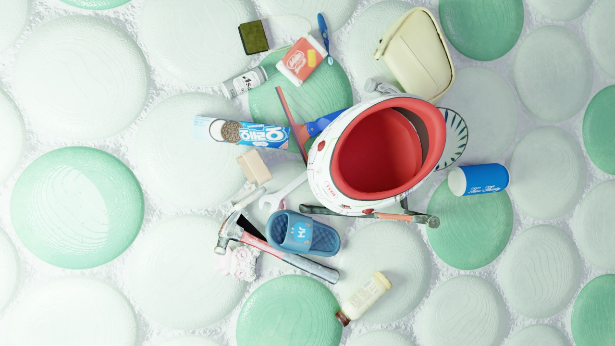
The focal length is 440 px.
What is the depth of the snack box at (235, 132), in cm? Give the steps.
Endpoints: (191, 126), (289, 139)
Actual size ≈ 23.0 cm
Apparent size = √((289 - 191)² + (139 - 126)²) = 99 px
Distance = focal length × actual size / apparent size = 440 × 23.0 / 99 = 102.2 cm
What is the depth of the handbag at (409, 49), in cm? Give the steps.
Endpoints: (391, 24), (450, 88)
Actual size ≈ 22.1 cm
Apparent size = √((450 - 391)² + (88 - 24)²) = 87 px
Distance = focal length × actual size / apparent size = 440 × 22.1 / 87 = 111.8 cm
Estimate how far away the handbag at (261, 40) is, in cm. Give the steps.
Endpoints: (241, 43), (311, 23)
Actual size ≈ 17.5 cm
Apparent size = √((311 - 241)² + (43 - 23)²) = 73 px
Distance = focal length × actual size / apparent size = 440 × 17.5 / 73 = 105.5 cm
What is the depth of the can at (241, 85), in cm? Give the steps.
Endpoints: (222, 93), (266, 71)
Actual size ≈ 11.4 cm
Apparent size = √((266 - 222)² + (93 - 71)²) = 49 px
Distance = focal length × actual size / apparent size = 440 × 11.4 / 49 = 102.4 cm
